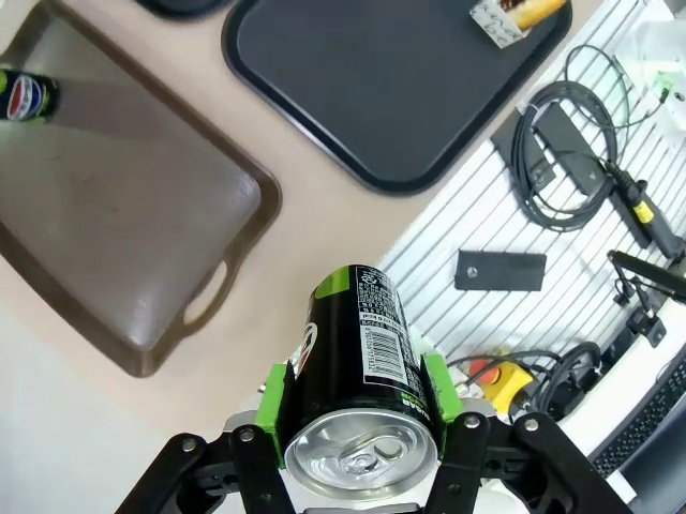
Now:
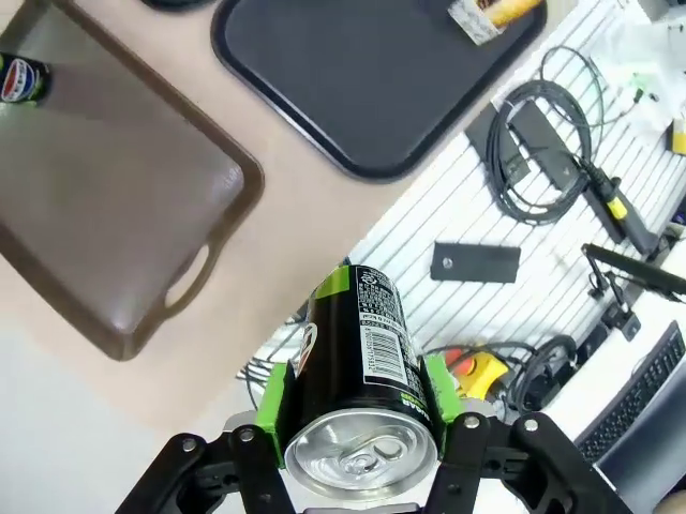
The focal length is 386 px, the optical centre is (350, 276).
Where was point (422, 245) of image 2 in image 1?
[446, 254]
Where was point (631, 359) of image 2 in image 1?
[656, 365]
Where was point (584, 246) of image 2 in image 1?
[610, 253]
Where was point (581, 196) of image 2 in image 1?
[607, 200]
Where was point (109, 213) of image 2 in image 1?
[124, 230]
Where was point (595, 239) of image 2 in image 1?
[620, 244]
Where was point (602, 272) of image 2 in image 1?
[628, 278]
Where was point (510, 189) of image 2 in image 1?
[536, 194]
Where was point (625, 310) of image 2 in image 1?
[650, 315]
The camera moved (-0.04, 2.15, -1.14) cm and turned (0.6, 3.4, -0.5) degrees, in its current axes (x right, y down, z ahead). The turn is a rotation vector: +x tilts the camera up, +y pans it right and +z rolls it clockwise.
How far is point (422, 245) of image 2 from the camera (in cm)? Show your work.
Same point in image 1: (446, 254)
Lens distortion: small
Corrected for the turn = (446, 254) rotated by (-0.6, -3.4, 0.5) degrees = (422, 259)
Shift in y = 259 - 245 = 14 px
Pixels from centre = 259 - 276 = -17 px
Depth = (focal length * move down - pixels from centre * move ahead) / shift = (386 * 2.15 - (-17) * (-1.14)) / 14 = (829.9 - 19.38) / 14 = 810.52 / 14 = 57.9 cm
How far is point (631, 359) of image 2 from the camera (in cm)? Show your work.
Same point in image 1: (656, 365)
Lens distortion: too large to triangulate
Depth ~ 67.1 cm
